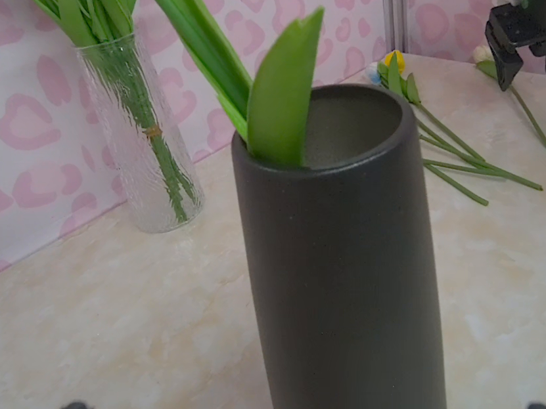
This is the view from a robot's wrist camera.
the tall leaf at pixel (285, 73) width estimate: 1.6 cm
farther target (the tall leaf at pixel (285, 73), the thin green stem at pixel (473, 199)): the thin green stem
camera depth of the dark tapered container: 14.4 cm
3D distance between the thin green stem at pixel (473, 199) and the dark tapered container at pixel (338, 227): 35.0 cm
